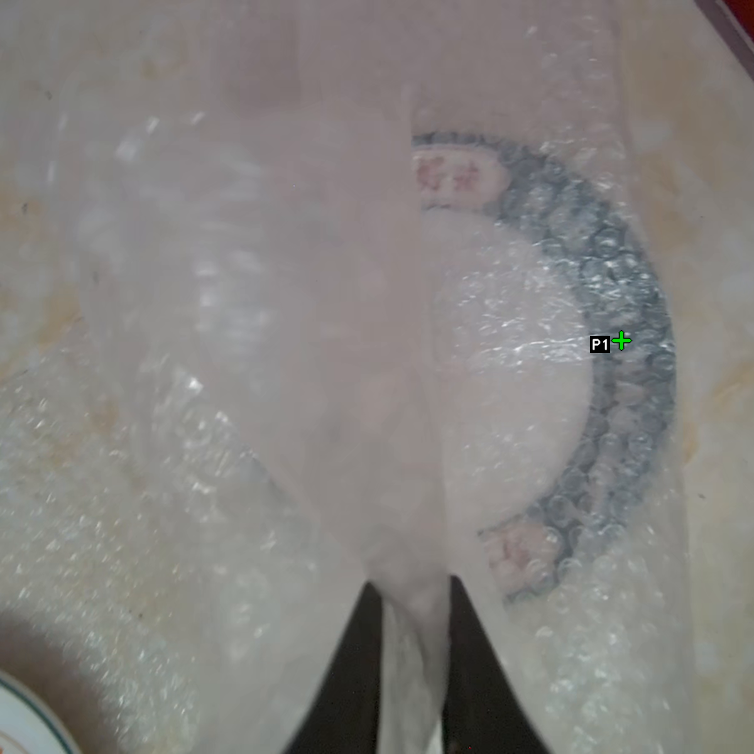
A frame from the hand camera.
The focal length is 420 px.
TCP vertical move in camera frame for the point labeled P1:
up
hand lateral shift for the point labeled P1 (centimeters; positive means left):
-9.0
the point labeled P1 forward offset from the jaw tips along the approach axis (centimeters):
10.1
